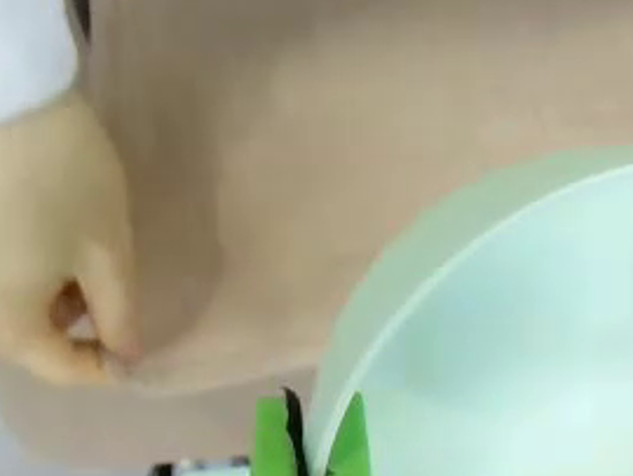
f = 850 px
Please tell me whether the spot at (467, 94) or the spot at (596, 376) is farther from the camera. the spot at (467, 94)
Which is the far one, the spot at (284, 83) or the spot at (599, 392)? the spot at (284, 83)
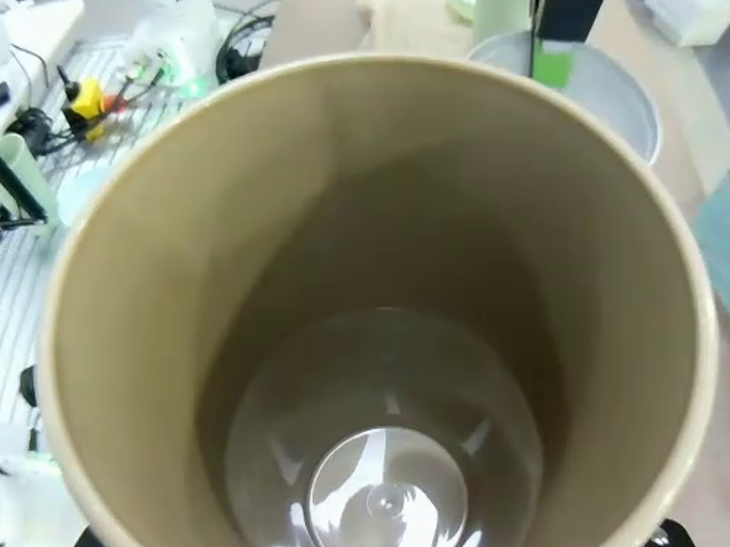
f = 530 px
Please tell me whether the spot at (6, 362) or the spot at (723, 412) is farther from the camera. the spot at (6, 362)
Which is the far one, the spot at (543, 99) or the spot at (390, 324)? the spot at (390, 324)
